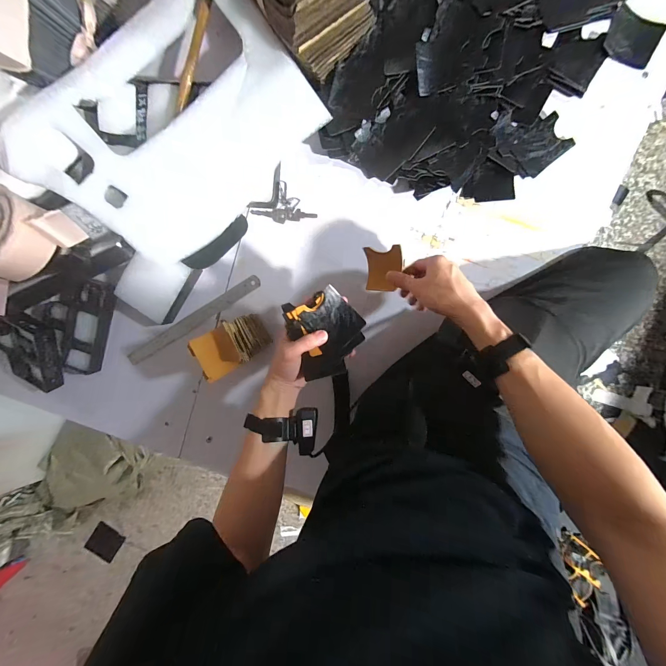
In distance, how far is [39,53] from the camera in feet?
1.398

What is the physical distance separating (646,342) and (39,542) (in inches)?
129.46

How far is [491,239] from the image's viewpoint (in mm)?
534

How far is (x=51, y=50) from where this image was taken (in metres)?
0.440

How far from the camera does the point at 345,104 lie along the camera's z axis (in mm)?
495

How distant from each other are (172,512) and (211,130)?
188.4cm

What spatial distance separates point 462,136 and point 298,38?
0.282 meters

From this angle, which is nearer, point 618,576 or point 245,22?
point 618,576

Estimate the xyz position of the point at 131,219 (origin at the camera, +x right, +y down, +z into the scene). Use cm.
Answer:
(-34.0, -19.1, 49.9)

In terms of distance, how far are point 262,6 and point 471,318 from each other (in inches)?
21.54

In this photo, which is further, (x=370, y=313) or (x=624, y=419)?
(x=624, y=419)

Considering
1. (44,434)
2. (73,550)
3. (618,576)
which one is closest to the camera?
(618,576)

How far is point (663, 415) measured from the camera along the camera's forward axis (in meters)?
1.383

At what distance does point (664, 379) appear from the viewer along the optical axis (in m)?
1.364

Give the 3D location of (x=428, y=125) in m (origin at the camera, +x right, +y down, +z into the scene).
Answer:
(0.156, -0.340, 0.485)

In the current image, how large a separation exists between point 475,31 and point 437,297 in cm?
41.8

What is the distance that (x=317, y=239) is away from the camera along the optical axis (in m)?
0.555

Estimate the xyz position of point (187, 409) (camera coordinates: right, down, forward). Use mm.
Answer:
(-309, 163, 630)

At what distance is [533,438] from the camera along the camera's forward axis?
337 millimetres

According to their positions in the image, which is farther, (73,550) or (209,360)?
(73,550)

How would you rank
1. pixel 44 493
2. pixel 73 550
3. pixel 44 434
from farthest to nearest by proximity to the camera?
pixel 73 550, pixel 44 493, pixel 44 434

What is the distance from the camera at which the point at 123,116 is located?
20.81 inches

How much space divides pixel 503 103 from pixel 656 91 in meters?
0.243
